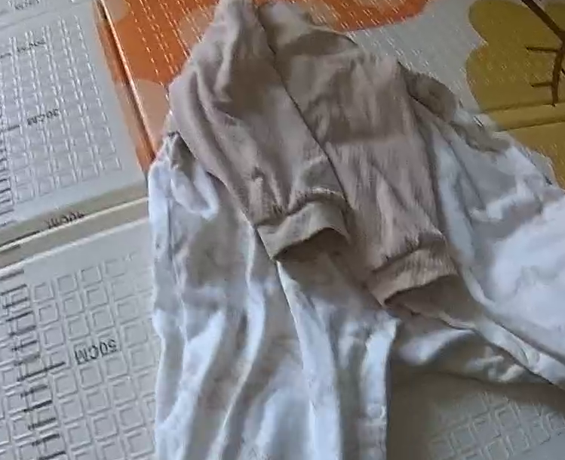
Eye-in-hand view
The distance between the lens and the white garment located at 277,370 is 318 mm.
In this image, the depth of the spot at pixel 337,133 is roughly 414 mm.
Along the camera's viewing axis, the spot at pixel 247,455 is 284 mm out.
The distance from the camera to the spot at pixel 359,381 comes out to 312 mm.
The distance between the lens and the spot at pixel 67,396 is 317 mm.
